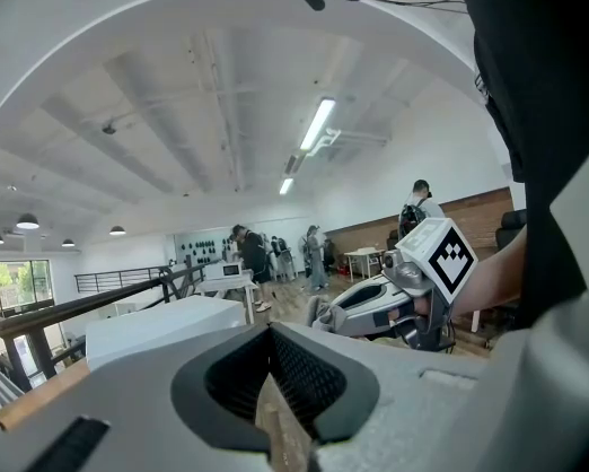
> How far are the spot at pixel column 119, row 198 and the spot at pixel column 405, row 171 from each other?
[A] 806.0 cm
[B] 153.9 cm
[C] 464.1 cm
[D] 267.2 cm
[A] 806.0 cm
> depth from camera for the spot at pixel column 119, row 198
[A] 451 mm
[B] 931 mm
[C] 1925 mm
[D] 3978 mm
[D] 3978 mm
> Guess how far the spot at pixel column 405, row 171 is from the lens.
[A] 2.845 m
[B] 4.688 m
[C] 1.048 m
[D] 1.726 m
[A] 2.845 m
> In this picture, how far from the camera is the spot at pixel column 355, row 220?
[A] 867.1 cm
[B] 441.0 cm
[B] 441.0 cm
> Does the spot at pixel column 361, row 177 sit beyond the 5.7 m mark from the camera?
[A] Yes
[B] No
[B] No
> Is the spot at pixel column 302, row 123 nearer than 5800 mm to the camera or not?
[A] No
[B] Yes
[B] Yes
